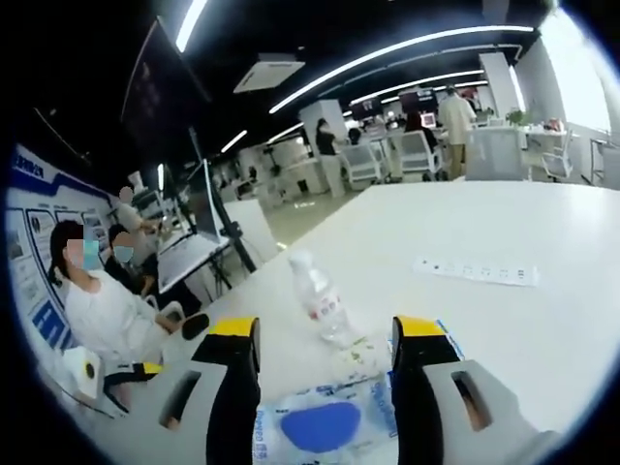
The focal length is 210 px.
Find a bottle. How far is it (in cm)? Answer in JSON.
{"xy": [317, 293], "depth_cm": 27.3}
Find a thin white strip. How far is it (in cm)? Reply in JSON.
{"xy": [384, 91], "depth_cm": 442.5}
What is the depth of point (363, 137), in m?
2.87
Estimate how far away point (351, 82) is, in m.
4.44
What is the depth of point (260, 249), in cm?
213.3
